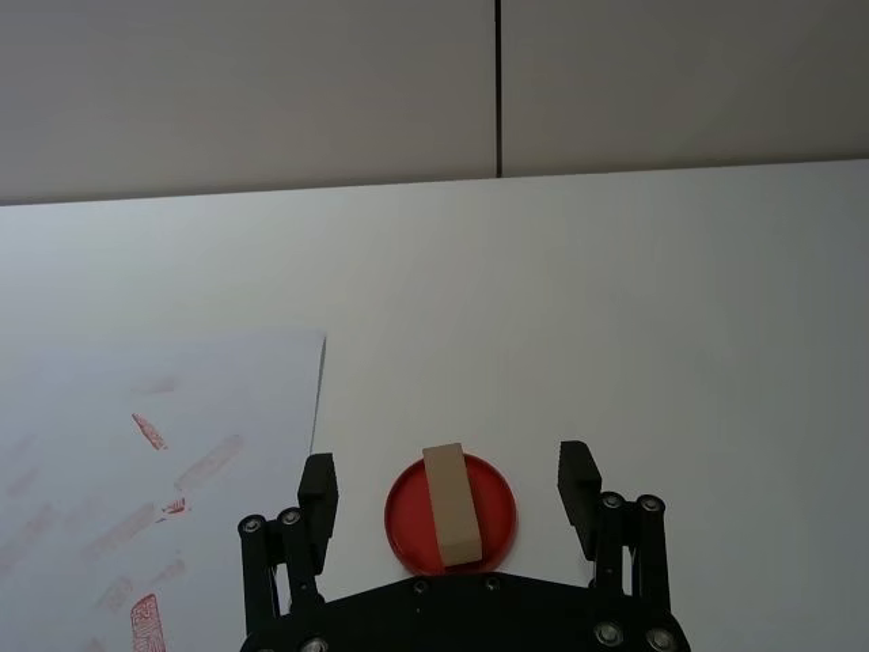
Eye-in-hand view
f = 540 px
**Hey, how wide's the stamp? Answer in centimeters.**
1.9

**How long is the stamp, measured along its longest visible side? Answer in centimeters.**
5.2

